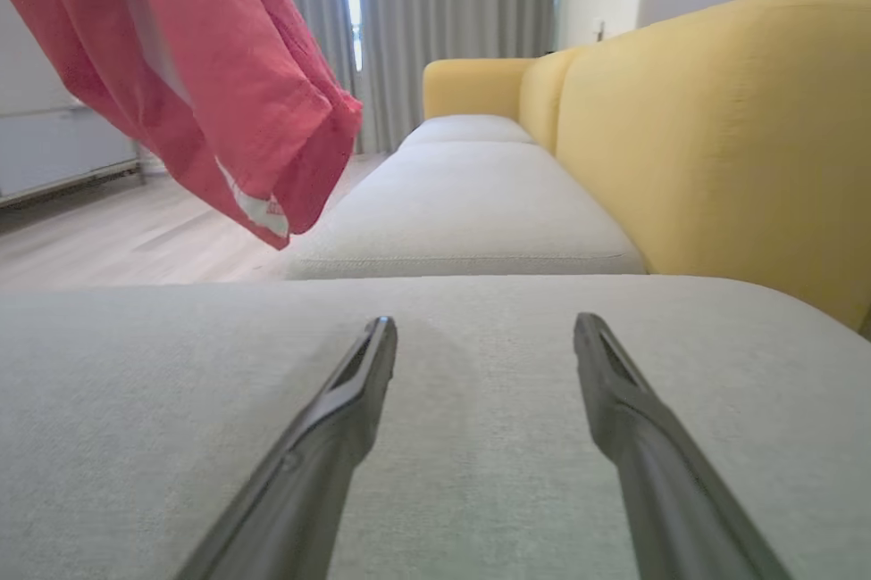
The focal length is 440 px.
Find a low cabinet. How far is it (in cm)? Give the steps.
Location: (4, 161)
Endpoints: (1, 117), (23, 197)
Size in pixels = √((23 − 1)² + (197 − 117)²) = 83 px
Actual size ≈ 34.1 cm
Depth = focal length × actual size ÷ size in pixels = 440 × 34.1 ÷ 83 = 180.8 cm
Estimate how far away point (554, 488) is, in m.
0.225
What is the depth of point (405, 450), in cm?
24.5
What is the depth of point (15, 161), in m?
1.844
